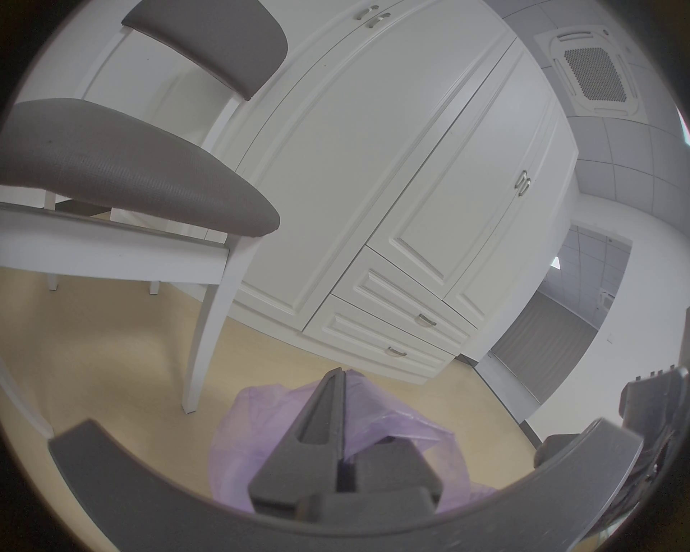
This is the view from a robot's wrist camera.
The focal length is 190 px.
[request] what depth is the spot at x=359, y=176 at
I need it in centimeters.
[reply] about 45.0 centimetres
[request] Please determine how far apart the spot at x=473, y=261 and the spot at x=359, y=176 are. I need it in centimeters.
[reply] about 52.6 centimetres
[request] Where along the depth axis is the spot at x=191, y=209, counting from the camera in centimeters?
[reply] about 9.5 centimetres
